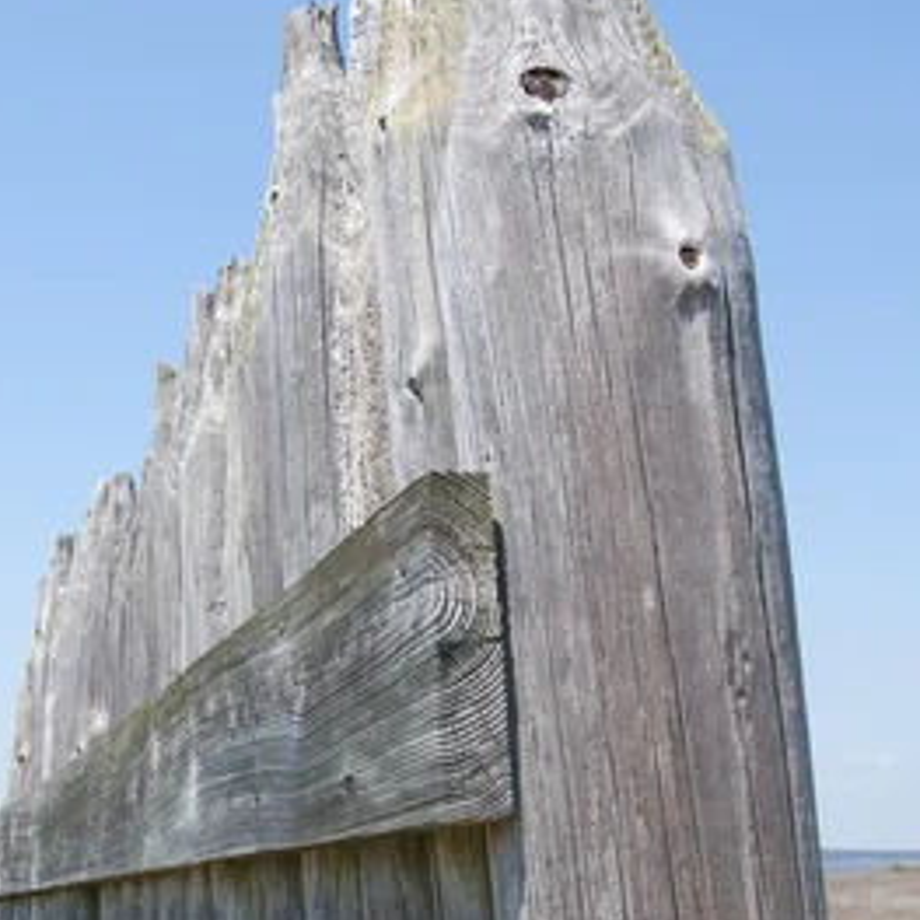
- which farther the spot at pixel 529,106 or the wooden plank at 306,715: the wooden plank at 306,715
- straight-line distance the wooden plank at 306,715 to the spot at pixel 320,243: 0.45 meters
- distance the spot at pixel 320,260 to the spot at pixel 725,687: 0.77 meters
- larger camera distance the spot at pixel 320,243 or the spot at pixel 725,687: the spot at pixel 320,243
- distance from camera to the spot at pixel 320,260: 2.58 meters
